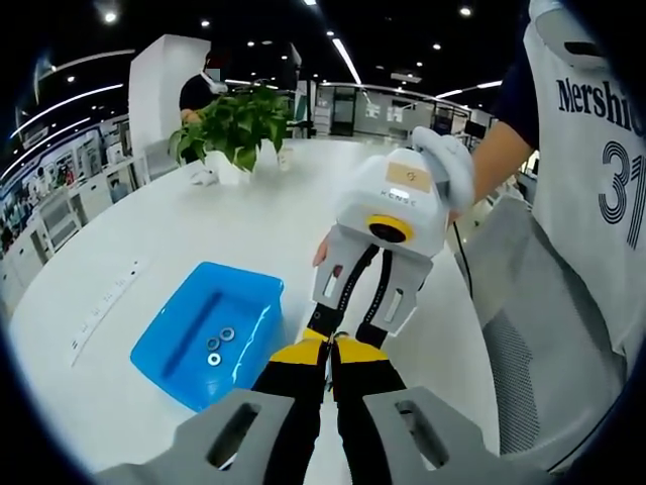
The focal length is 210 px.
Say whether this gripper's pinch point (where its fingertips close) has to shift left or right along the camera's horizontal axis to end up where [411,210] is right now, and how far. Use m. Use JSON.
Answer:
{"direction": "right", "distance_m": 0.040}

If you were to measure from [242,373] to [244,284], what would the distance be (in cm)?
11.8

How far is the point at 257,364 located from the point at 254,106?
57.4 centimetres

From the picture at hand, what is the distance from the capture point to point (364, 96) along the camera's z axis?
4.898 meters

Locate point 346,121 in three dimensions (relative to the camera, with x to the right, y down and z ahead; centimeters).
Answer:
(58.6, -347.4, 538.8)

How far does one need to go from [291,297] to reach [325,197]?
35.3 cm

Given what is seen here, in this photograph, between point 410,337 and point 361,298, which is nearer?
point 410,337

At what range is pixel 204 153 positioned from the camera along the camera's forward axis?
533 millimetres

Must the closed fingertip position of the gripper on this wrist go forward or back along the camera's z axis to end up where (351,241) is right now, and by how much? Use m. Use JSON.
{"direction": "forward", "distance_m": 0.052}

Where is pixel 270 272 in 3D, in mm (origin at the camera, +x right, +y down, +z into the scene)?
(-87, 45, 319)

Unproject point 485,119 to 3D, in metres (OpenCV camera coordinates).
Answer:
(4.572, -3.547, 4.056)

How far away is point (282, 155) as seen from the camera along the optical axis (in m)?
0.728

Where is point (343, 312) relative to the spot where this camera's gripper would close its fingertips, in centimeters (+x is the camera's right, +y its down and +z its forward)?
(1.0, -0.4, 4.5)

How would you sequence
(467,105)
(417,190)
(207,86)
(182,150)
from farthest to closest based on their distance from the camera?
(467,105)
(207,86)
(182,150)
(417,190)

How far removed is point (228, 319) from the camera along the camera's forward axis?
236 mm

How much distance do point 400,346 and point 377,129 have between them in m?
6.250

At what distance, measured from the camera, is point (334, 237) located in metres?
0.172

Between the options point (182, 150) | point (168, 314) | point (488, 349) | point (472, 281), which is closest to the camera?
point (168, 314)

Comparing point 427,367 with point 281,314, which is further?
point 281,314

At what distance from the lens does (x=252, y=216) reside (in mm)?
465

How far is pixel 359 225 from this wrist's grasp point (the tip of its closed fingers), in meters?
0.074

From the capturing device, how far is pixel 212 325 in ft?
0.736

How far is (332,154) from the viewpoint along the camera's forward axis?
3.660 feet

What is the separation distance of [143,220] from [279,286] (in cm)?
52.0

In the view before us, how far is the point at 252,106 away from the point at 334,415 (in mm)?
643

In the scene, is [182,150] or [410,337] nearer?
[410,337]

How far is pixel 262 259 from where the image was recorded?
34.4cm
